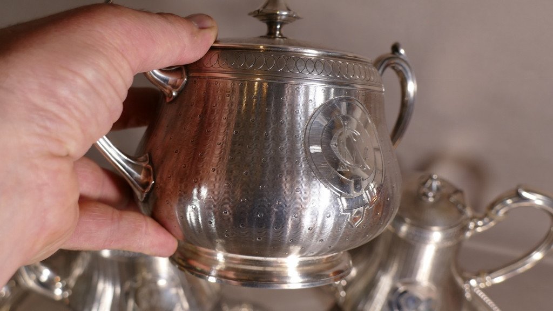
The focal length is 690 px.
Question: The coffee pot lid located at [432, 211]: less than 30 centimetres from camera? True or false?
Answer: False

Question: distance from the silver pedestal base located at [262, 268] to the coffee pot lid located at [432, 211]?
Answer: Approximately 16 centimetres.

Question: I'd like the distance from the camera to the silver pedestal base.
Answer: 35 centimetres, roughly.

